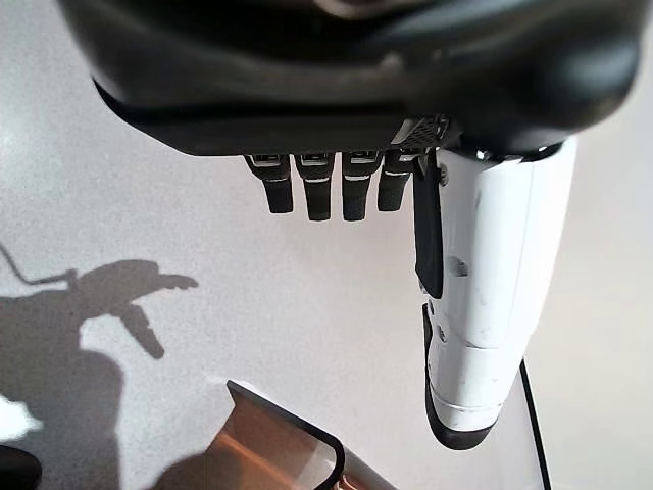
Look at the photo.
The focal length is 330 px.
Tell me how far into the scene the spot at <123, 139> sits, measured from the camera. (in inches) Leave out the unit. 23.3
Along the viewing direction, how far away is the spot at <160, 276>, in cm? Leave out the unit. 58.4
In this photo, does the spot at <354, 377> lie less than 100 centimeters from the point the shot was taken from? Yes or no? Yes.
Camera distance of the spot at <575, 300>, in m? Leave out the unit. 1.427
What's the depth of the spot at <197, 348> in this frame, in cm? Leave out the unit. 59.8
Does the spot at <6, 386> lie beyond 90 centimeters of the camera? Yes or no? No.
